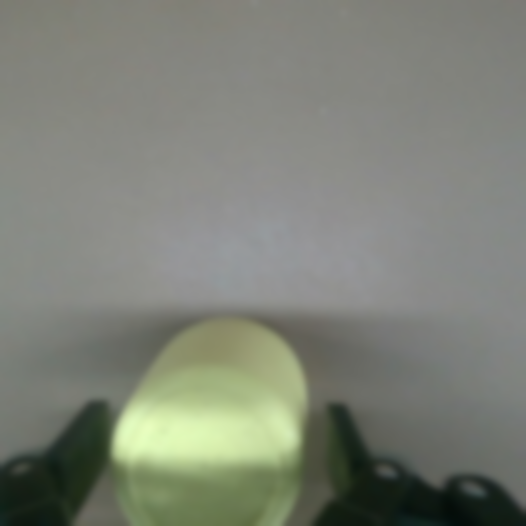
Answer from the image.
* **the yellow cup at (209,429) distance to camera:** 0.119m
